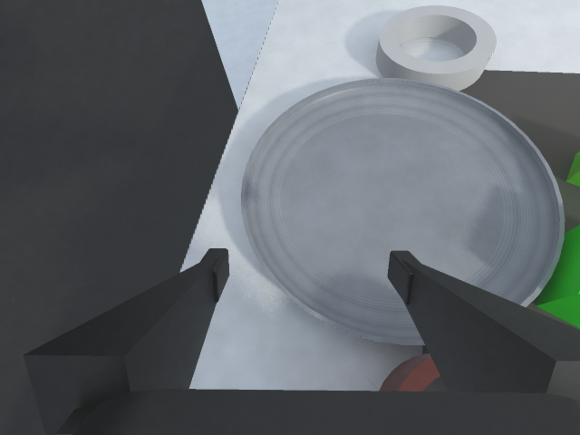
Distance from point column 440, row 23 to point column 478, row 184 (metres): 0.20
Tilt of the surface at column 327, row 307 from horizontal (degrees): 26
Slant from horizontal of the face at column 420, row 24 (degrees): 90
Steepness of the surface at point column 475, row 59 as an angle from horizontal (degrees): 0
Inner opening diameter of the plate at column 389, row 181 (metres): 0.23
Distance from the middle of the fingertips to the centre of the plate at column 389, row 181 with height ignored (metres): 0.11
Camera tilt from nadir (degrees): 28
